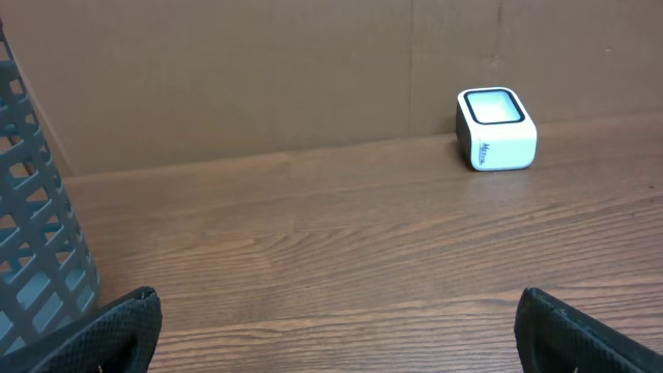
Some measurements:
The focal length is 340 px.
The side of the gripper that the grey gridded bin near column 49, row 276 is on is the left.
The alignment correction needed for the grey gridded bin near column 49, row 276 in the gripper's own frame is 20 cm to the left and 9 cm down.
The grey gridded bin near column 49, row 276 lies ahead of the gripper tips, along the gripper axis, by 12 cm.
